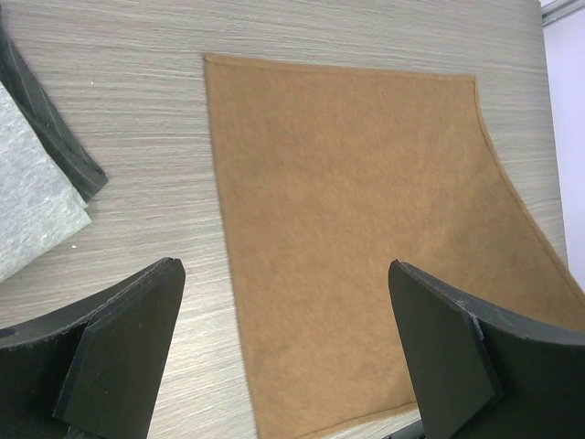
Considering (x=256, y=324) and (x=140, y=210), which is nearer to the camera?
(x=140, y=210)

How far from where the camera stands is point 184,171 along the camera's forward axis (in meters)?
0.393

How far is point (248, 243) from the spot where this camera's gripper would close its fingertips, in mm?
277

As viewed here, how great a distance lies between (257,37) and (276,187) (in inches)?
7.31

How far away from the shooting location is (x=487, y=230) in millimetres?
615

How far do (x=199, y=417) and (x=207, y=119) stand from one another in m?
0.330

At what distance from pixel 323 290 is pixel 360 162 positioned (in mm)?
183

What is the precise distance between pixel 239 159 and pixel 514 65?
59.0 centimetres

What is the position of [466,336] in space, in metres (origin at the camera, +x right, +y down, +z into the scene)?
(0.041, 0.027, 0.084)

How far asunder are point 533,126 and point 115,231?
75.6cm

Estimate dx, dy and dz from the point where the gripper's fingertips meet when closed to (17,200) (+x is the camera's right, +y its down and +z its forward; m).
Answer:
(-0.219, -0.035, 0.138)

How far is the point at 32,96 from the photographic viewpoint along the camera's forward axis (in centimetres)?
32.5

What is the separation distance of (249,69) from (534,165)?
1.916 feet

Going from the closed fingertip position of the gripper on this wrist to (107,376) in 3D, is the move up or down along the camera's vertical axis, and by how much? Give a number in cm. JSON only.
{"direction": "down", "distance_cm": 1.9}

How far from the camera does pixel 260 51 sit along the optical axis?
43.9cm

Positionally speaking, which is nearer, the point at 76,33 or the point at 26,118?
the point at 26,118

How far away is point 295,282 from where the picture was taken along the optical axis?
0.447 m

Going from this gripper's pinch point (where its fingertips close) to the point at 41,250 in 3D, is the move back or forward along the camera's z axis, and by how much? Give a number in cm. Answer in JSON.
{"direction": "forward", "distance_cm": 15.6}

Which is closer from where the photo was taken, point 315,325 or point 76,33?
point 76,33

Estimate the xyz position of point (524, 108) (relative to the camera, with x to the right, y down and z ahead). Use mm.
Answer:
(444, -218, 684)

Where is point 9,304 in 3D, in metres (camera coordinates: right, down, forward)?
(-0.255, 0.074, 0.319)

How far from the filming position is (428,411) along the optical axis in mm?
108

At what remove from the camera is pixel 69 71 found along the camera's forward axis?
0.347 m

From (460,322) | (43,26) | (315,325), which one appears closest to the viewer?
(460,322)

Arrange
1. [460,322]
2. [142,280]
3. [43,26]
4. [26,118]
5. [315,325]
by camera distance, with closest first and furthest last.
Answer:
[460,322] → [142,280] → [26,118] → [43,26] → [315,325]

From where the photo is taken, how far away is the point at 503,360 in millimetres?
71

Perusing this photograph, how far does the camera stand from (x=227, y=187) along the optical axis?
1.355ft
